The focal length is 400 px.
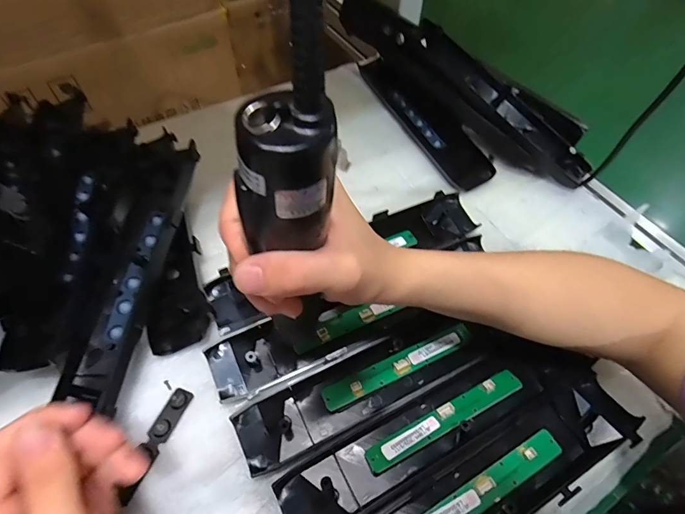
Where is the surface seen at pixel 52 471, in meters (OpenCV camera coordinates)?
(-0.138, 0.102, 0.196)

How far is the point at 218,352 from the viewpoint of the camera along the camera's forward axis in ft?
1.122

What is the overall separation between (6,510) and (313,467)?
180mm

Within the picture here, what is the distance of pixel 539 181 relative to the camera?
0.464 meters

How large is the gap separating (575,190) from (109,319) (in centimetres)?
49.4

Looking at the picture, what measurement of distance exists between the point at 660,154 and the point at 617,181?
0.669 feet

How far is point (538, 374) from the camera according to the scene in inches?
13.57

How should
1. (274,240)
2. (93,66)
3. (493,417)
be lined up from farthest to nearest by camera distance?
(93,66) > (493,417) > (274,240)

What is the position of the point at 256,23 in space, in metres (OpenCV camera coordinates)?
(-0.214, -0.587, 1.019)

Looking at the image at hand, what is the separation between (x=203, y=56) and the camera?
39.32 inches

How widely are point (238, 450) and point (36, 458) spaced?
13.8 centimetres

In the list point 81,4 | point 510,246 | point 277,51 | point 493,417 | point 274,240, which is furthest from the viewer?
point 277,51

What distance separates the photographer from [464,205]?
0.441 metres

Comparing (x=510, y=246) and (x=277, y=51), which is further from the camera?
(x=277, y=51)

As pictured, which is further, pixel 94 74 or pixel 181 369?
pixel 94 74

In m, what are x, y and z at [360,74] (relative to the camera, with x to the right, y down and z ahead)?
(0.028, -0.266, 0.587)

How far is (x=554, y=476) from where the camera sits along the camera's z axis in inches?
11.65

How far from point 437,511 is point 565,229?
317 mm

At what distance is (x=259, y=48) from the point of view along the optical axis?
1076 mm

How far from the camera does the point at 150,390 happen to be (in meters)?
0.331

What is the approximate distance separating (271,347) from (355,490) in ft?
0.421

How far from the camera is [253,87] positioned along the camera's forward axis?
1149mm

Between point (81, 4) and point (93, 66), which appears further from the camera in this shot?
point (93, 66)
